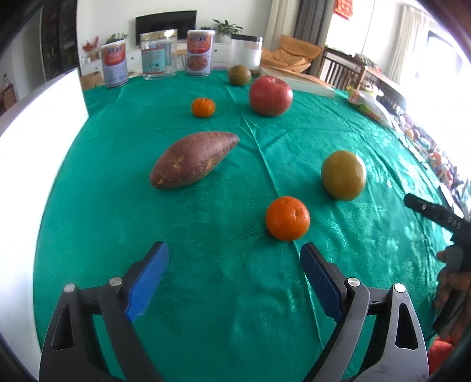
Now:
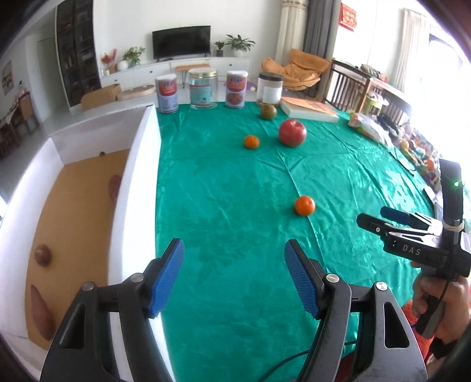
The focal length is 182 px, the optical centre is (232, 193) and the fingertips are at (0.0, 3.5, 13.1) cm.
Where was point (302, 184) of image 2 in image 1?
[284, 173]
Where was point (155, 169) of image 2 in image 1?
[62, 153]
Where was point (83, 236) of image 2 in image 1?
out of view
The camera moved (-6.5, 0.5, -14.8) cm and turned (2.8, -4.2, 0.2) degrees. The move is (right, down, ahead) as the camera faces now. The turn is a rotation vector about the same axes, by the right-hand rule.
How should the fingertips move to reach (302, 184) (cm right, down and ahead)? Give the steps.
In image 1: (284, 173)
Lens distortion: small
Without the rotation = (284, 173) rotated by (-2.8, 4.2, -0.2) degrees = (298, 181)
Parallax in x = 298 - 302 = -4 px, too small to triangulate
Depth by eye ≈ 32.3 cm
Right of the camera ≈ 13.0 cm
Down from the camera ≈ -1.7 cm
Offset = (right, down, depth) - fingertips = (13.0, -1.7, 32.3) - (0.0, 3.5, 13.1) = (13.0, -5.2, 19.2) cm
Between the fingers? no
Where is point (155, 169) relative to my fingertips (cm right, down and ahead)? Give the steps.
In image 1: (62, 153)
Lens distortion: too large to triangulate
Depth by eye ≈ 30.5 cm
Right of the camera ≈ -13.9 cm
Down from the camera ≈ -4.3 cm
Offset = (right, down, depth) - fingertips = (-13.9, -4.3, 30.5) - (0.0, 3.5, 13.1) = (-13.9, -7.8, 17.4) cm
Between the fingers? no
